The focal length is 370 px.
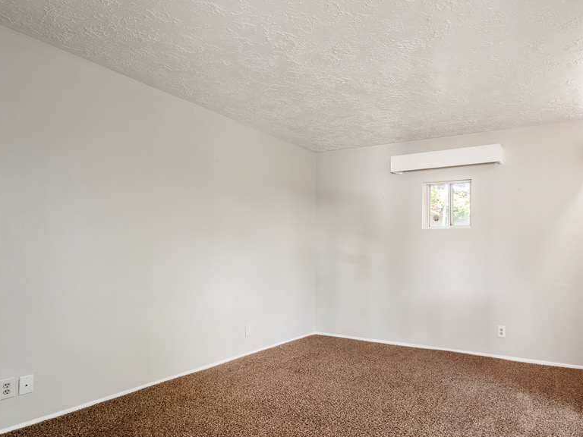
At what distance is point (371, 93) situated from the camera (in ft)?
10.6

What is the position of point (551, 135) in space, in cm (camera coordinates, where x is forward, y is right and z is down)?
(347, 268, -86)

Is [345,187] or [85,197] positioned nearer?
[85,197]

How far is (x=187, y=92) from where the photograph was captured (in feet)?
11.6

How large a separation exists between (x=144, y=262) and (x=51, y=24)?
5.52 ft

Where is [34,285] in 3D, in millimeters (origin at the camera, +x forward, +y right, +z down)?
(2736, -1609, 453)

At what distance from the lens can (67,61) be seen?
3002mm

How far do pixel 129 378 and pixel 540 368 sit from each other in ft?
12.1

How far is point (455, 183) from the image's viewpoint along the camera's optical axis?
13.6 ft

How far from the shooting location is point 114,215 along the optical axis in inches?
125

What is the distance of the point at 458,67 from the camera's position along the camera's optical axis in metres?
2.64

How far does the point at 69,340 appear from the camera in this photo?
2854 millimetres

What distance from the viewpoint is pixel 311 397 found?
2763 millimetres

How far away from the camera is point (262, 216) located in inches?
174

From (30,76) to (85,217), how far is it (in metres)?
0.94

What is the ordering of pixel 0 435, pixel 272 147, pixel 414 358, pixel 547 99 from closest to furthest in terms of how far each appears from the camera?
pixel 0 435
pixel 547 99
pixel 414 358
pixel 272 147

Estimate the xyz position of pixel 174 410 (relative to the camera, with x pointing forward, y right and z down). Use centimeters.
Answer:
(271, -79, 136)

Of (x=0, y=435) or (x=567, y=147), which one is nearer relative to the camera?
(x=0, y=435)

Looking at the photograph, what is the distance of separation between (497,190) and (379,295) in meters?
1.87

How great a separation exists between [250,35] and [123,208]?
1.65 metres

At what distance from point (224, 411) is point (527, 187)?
11.5 feet

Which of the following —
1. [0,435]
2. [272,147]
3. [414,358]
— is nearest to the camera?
[0,435]

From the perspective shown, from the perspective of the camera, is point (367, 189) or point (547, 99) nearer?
point (547, 99)
